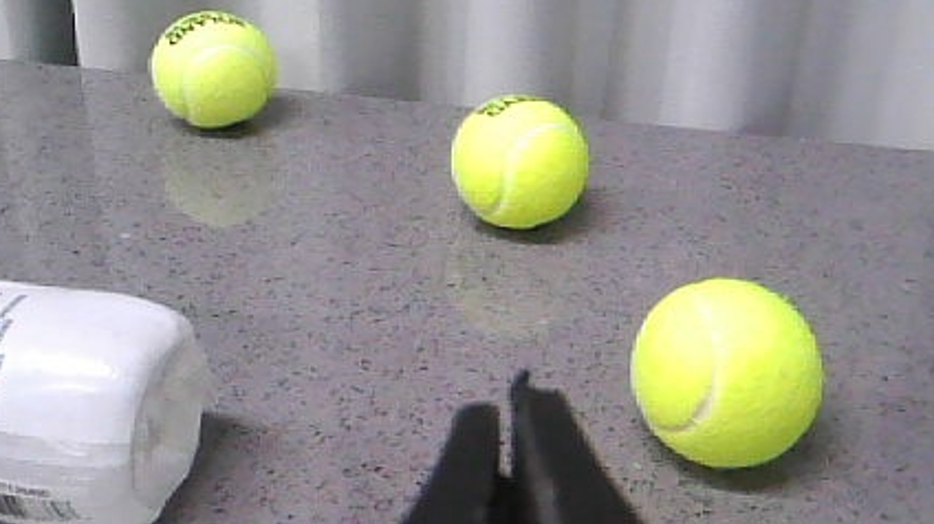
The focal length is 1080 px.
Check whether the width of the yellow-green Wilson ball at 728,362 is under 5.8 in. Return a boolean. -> True
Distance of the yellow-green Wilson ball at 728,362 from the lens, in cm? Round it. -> ~37 cm
